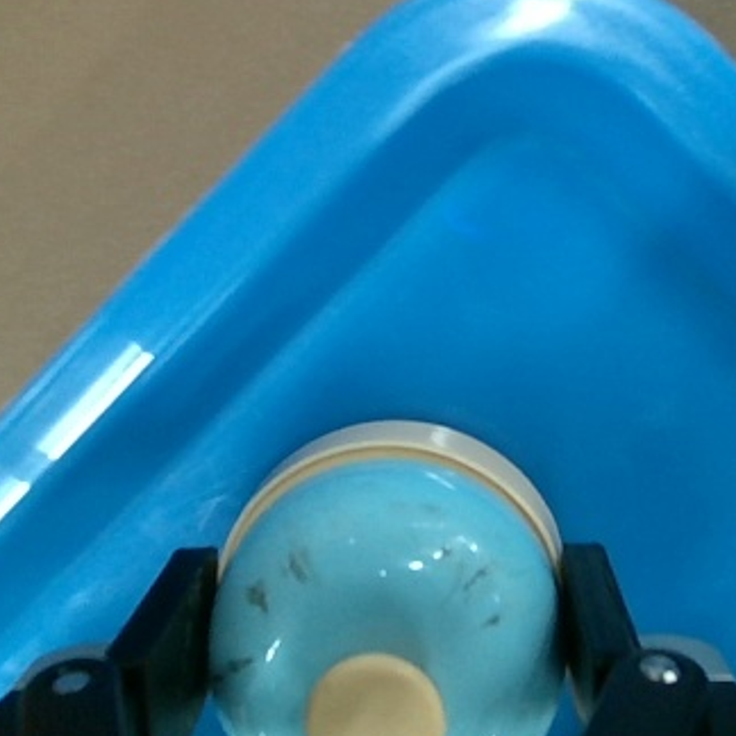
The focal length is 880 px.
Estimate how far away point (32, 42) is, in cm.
16.8
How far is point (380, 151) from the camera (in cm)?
13.1
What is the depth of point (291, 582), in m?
0.130
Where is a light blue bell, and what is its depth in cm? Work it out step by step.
Position in the image: (389, 634)
Edge pixels: (214, 612), (559, 612)
Span in the image = 559 - 214 = 345 px
True span ~ 5.3 cm
Depth = focal length * true span / span in the image = 880 * 5.3 / 345 = 13.5 cm
